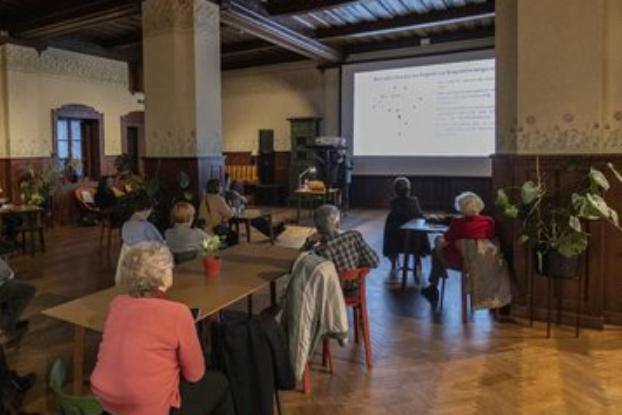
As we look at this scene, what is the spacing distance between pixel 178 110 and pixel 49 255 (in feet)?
9.12

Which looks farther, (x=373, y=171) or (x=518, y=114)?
(x=373, y=171)

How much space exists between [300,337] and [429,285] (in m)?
2.67

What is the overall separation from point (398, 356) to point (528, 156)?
196cm

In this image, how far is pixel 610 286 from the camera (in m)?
4.10

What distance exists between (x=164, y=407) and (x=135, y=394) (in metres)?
0.13

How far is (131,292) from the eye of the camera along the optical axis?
183 centimetres

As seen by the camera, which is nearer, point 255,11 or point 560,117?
point 560,117

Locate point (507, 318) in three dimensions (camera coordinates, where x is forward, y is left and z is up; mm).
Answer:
(4264, -1583, -890)

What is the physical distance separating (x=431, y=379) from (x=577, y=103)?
2408 mm

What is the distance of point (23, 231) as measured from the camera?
21.0 ft

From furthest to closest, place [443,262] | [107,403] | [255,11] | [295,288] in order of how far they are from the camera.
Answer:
[255,11] → [443,262] → [295,288] → [107,403]

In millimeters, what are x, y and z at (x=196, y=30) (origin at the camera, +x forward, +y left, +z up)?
(5589, 1426, 2180)

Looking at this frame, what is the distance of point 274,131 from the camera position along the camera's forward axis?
12004 millimetres

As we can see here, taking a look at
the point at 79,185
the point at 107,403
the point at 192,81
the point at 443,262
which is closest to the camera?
the point at 107,403

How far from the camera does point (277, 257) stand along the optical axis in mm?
3389

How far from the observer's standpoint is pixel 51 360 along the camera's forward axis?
3.22m

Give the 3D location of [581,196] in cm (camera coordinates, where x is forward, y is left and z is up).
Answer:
(369, -189, 10)

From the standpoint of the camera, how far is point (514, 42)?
4.20 metres

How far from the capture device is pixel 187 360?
184 cm

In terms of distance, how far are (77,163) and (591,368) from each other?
29.8 feet

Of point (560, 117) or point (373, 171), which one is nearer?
point (560, 117)

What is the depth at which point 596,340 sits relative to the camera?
387cm
